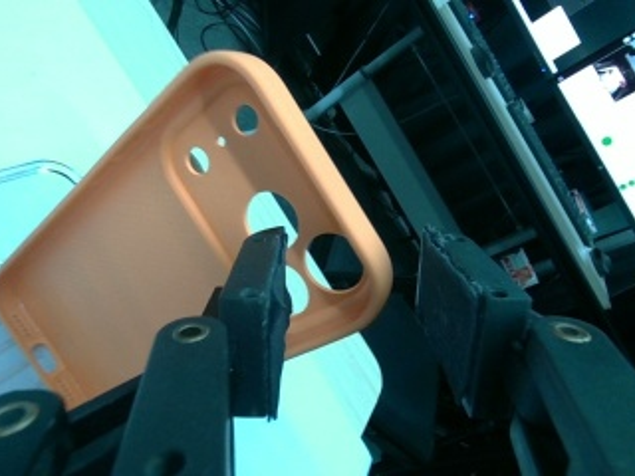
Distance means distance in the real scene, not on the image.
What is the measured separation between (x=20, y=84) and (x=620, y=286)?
4.271ft

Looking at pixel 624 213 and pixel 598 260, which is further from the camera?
pixel 624 213

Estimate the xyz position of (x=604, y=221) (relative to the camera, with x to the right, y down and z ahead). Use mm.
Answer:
(871, -51, 1302)

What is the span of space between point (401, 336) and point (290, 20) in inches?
56.56

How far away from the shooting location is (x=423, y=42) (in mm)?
1375

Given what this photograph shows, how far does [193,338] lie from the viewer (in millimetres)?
67

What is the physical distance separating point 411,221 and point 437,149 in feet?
1.099

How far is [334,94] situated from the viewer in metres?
1.535

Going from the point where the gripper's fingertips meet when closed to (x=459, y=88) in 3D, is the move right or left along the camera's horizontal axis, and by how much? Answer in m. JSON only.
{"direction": "right", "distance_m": 0.273}

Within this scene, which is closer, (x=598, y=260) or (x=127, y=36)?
(x=127, y=36)

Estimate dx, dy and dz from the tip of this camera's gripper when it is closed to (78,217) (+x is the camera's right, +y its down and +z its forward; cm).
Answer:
(-8.7, -1.3, 2.7)

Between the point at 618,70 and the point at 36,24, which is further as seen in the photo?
the point at 618,70

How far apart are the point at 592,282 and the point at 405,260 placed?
0.902m

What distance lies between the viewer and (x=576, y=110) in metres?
1.237

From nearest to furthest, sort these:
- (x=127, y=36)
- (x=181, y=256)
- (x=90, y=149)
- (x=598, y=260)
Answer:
(x=181, y=256)
(x=90, y=149)
(x=127, y=36)
(x=598, y=260)

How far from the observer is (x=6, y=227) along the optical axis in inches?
7.48

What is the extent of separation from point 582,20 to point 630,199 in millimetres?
514

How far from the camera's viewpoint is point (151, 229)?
0.428 ft

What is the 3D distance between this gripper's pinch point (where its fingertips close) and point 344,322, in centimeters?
1.6

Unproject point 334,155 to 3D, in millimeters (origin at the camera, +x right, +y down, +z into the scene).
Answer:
(72, -352, 1843)

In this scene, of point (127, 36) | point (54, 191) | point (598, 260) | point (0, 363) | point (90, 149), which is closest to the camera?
point (0, 363)

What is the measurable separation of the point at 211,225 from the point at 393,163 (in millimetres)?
1503

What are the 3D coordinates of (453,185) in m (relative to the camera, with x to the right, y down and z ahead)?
(0.550, -0.213, 1.745)

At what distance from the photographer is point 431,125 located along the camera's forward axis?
168.6cm

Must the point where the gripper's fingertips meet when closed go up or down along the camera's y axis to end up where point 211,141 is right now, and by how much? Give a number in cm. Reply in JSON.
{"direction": "up", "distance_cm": 3.0}

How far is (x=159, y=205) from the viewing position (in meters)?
0.126

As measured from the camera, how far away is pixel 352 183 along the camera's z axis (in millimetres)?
1869
